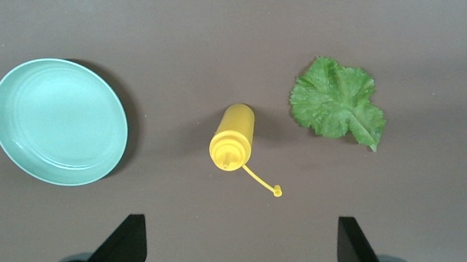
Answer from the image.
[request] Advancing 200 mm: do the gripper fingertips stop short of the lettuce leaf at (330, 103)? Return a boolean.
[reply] True
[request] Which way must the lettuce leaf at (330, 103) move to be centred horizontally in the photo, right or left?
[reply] Left
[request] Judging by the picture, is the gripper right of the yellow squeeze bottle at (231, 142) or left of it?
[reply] Right
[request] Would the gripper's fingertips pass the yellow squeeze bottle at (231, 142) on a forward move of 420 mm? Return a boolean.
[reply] True
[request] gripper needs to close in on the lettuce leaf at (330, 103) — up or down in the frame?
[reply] Up
